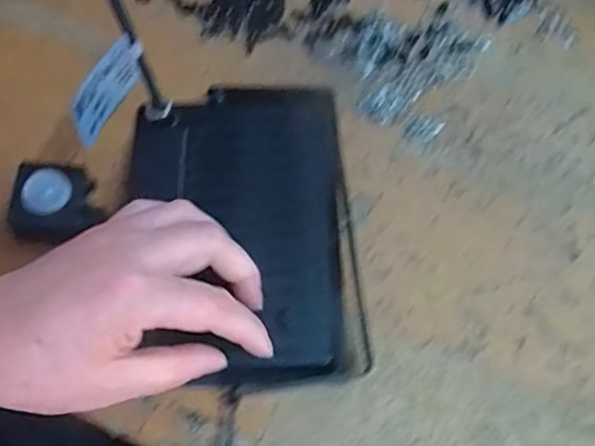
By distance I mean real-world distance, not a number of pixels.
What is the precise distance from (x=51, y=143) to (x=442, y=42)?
10.91 inches

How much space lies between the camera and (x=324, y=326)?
0.332m

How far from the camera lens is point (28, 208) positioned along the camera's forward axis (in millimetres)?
314

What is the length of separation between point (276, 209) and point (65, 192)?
116mm

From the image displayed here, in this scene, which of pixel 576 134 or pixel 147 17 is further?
pixel 147 17

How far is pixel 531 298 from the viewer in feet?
1.151

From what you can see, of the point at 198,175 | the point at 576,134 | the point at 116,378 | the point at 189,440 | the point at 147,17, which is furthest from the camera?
the point at 147,17

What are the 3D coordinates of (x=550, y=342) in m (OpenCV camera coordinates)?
(0.144, 0.068, 0.341)

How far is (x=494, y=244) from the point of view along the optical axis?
0.369 metres

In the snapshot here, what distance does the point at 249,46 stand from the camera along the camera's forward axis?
1.408 ft

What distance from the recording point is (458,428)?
1.058 feet

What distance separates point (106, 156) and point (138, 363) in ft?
0.568

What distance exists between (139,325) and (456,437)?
0.593ft

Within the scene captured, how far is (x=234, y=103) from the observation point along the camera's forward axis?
38.1cm

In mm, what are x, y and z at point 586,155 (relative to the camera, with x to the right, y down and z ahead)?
(189, -44, 392)

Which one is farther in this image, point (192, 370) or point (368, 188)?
point (368, 188)

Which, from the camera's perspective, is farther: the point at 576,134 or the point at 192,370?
the point at 576,134

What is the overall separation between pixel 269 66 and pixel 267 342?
0.700 feet

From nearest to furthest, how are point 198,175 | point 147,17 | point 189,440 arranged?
point 189,440, point 198,175, point 147,17

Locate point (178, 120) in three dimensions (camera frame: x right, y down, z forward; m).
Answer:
(-0.075, -0.064, 0.375)

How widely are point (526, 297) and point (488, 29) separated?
20.1 centimetres

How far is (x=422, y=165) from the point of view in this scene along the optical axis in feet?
1.280

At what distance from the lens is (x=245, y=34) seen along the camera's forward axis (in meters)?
0.431
